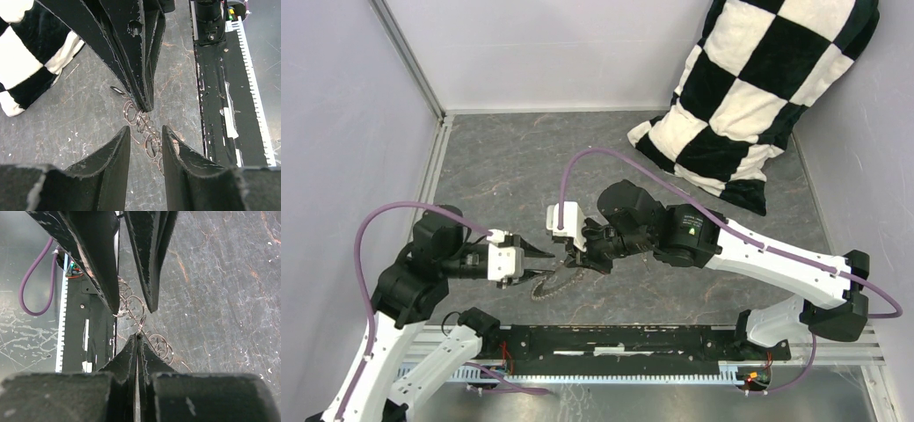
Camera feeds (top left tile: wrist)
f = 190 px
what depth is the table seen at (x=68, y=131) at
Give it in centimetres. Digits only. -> 53
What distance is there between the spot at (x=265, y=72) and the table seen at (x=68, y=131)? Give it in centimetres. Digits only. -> 52
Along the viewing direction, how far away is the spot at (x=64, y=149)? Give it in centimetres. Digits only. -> 52
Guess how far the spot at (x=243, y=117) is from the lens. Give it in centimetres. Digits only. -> 40
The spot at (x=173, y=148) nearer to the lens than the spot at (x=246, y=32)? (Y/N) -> Y
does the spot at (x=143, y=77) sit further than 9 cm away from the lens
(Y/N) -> Y
